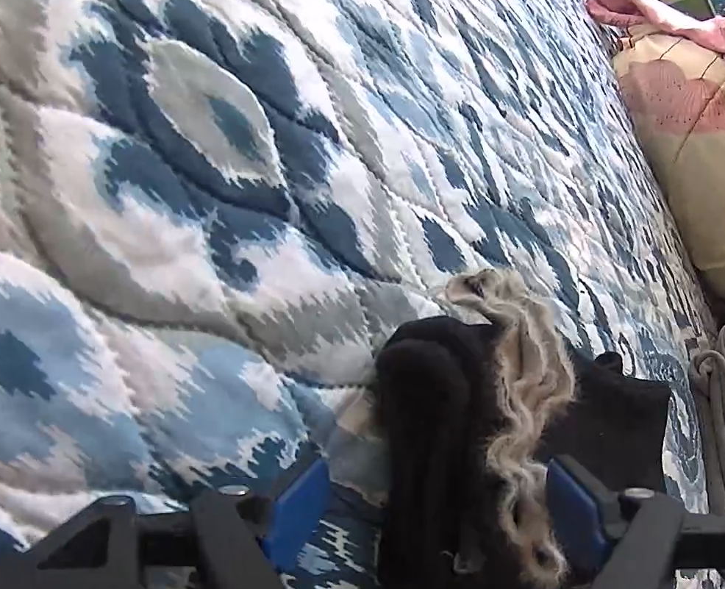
Next: pixel [221, 489] or pixel [360, 334], which is closer to the camera? -> Pixel [221, 489].
How much extra distance from the camera does pixel [615, 156] have compared with pixel [316, 562]? -> 0.464 metres.
Pixel [412, 476] is how far from the camera? -> 0.148 metres.
Give the depth of pixel [327, 37] relative to the camera. -> 0.218 metres.
